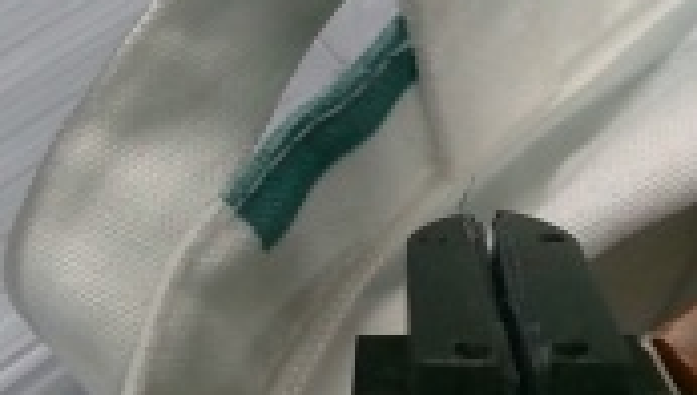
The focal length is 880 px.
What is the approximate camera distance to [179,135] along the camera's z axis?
0.12 metres

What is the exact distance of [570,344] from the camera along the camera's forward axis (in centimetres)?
7.7

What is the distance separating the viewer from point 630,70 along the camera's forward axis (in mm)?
121

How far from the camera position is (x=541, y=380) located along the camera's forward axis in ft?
0.25

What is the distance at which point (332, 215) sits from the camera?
0.10 meters

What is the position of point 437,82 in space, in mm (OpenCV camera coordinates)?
(10, -13, 100)

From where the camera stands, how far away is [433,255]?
0.309ft

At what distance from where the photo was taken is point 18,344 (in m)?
0.17

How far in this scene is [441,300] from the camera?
0.281 ft

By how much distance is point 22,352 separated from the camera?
164 mm

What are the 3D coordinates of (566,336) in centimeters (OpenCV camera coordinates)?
(2.0, 1.3, 7.8)

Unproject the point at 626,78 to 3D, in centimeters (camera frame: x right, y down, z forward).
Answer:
(3.9, -1.7, 12.1)
